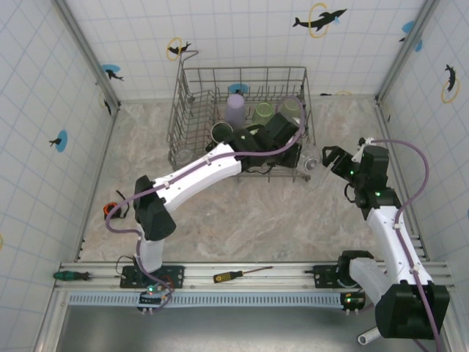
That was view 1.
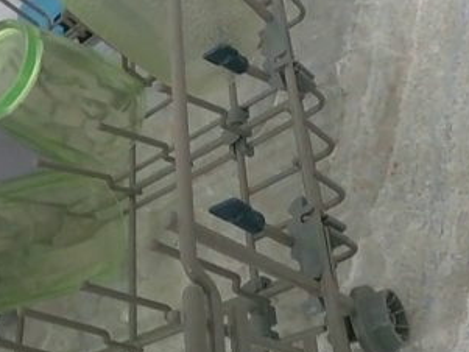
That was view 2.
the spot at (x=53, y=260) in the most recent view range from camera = 35.1 centimetres
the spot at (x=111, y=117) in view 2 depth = 38.5 centimetres
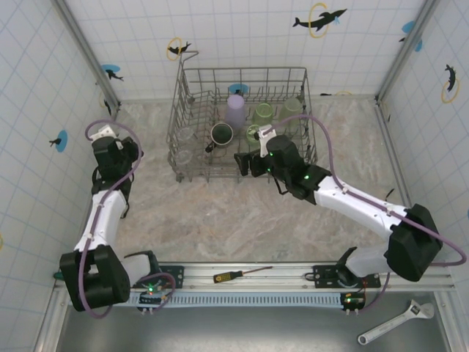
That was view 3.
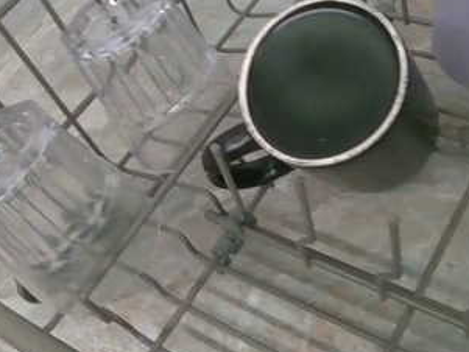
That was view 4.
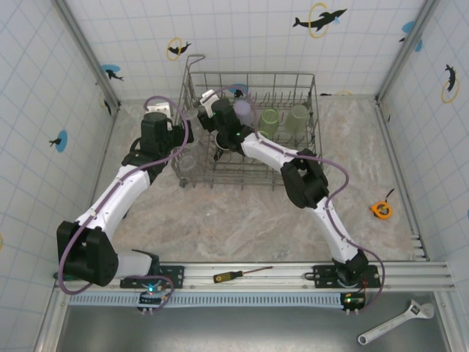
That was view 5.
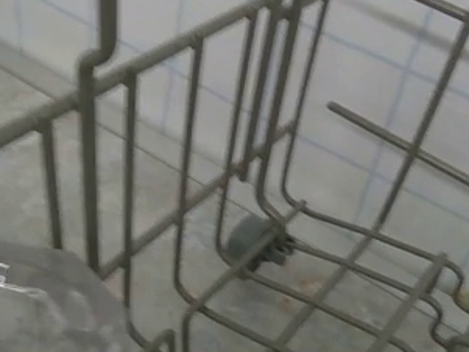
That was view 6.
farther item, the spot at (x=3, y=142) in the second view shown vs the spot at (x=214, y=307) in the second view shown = The spot at (x=3, y=142) in the second view shown
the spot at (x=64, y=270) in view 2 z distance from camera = 35.5 centimetres
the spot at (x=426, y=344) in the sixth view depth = 30.4 centimetres
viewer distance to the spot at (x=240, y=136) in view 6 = 40.5 centimetres
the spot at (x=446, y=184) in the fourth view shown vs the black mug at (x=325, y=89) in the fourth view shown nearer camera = The black mug at (x=325, y=89) in the fourth view shown
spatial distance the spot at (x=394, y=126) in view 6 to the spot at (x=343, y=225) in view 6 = 6.5 centimetres
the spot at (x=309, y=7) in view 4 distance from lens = 28.2 centimetres
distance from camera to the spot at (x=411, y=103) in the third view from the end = 26.9 centimetres
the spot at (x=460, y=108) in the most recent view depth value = 30.6 centimetres
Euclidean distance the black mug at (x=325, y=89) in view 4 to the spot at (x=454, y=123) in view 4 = 14.8 centimetres
